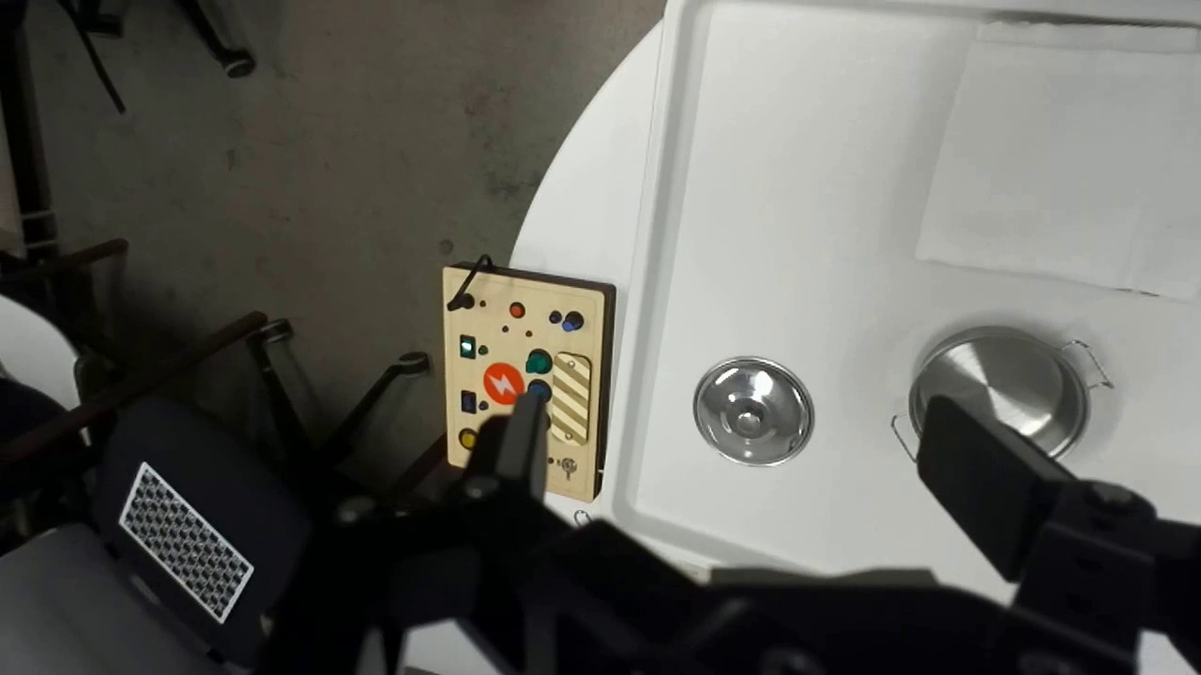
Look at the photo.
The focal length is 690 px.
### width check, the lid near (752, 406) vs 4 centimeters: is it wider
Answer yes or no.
yes

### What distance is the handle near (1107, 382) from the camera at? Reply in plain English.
Estimated at 44.9 centimeters.

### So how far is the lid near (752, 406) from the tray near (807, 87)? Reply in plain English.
~24.1 centimeters

